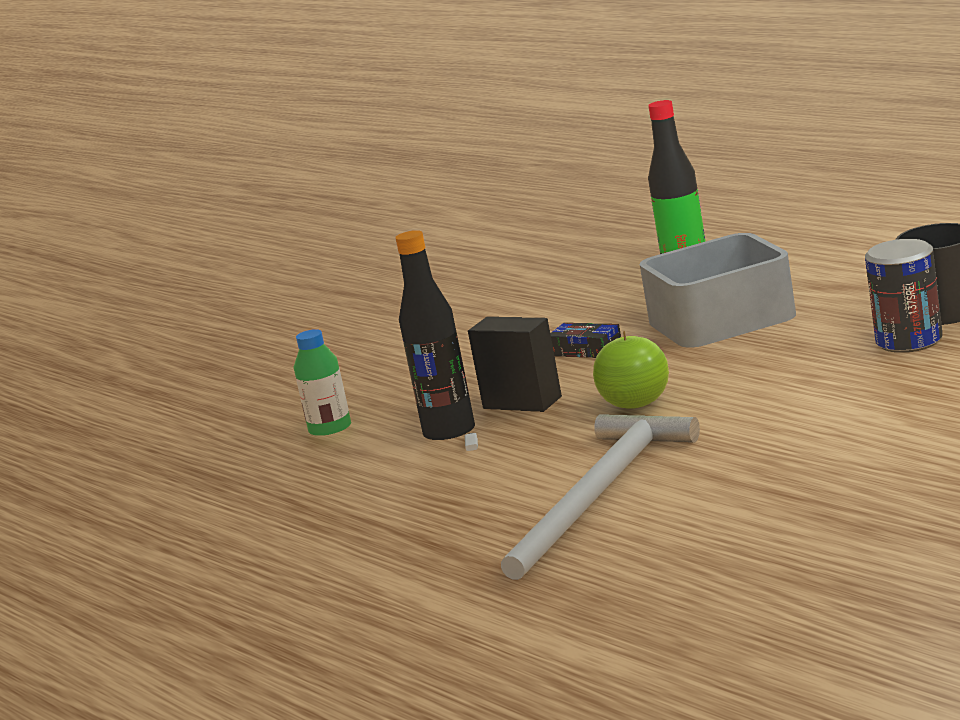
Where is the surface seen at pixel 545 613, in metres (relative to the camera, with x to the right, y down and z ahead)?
(0.059, 0.228, 1.829)

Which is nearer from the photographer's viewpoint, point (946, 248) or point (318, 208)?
point (946, 248)

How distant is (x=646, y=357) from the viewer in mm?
2203

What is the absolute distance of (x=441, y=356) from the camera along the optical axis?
2.23 metres

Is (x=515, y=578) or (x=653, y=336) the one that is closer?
(x=515, y=578)

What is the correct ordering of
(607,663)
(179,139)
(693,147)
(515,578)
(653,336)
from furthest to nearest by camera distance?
(179,139)
(693,147)
(653,336)
(515,578)
(607,663)

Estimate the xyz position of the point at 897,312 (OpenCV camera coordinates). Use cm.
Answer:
(45.7, -5.2, 222.8)

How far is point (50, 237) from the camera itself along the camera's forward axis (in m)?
3.42

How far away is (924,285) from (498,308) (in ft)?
2.06

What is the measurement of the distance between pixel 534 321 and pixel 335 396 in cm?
24.7

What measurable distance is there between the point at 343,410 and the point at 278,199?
3.611 ft

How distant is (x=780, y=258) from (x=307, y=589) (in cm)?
74.8

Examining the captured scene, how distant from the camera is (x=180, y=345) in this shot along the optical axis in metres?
2.75

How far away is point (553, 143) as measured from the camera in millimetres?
3386

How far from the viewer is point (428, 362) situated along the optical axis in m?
2.23

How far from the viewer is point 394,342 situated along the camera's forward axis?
8.515 ft

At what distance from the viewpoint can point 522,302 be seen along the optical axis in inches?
104.32
